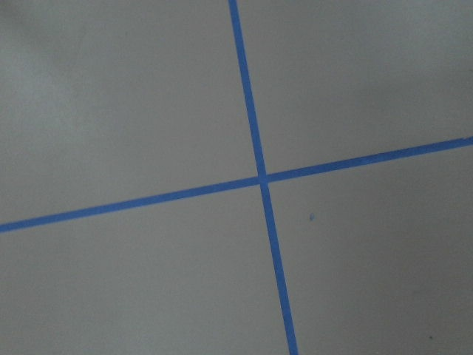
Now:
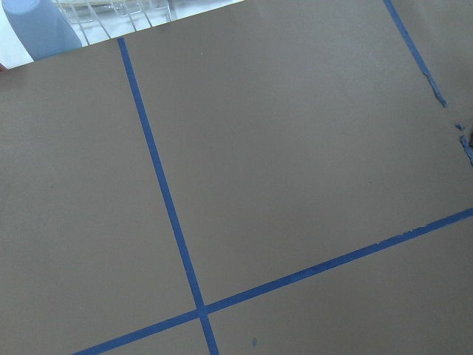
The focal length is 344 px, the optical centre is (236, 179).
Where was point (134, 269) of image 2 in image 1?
[199, 128]
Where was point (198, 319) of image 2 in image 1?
[258, 185]
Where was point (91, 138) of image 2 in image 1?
out of view
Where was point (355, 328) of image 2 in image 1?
[421, 221]
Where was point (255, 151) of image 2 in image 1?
[344, 20]
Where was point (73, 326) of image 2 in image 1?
[137, 173]
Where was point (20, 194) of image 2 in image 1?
[93, 39]
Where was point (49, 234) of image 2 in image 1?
[120, 82]
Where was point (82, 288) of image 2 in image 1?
[147, 139]
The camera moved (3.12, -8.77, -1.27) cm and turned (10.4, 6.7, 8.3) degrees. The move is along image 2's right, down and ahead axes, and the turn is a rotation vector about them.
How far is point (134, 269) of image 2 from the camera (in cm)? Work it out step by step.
In image 1: (199, 128)
Lens distortion: small
Without the rotation = (199, 128) rotated by (-10.4, -6.7, -8.3) degrees = (156, 199)
Disparity in y = 199 − 269 = -70 px
Pixels from centre = 199 − 179 = 20 px
Depth = (focal length × move down − pixels from centre × move ahead) ÷ disparity = (344 × (-8.77) − 20 × (-1.27)) ÷ (-70) = (-3016.88 − (-25.4)) ÷ (-70) = -2991.48 ÷ (-70) = 42.7 cm
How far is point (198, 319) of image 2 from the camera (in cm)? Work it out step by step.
In image 1: (258, 185)
Lens distortion: small
Without the rotation = (258, 185) rotated by (-10.4, -6.7, -8.3) degrees = (223, 248)
Disparity in y = 248 − 319 = -71 px
Pixels from centre = 248 − 179 = 69 px
Depth = (focal length × move down − pixels from centre × move ahead) ÷ disparity = (344 × (-8.77) − 69 × (-1.27)) ÷ (-71) = (-3016.88 − (-87.63)) ÷ (-71) = -2929.25 ÷ (-71) = 41.3 cm
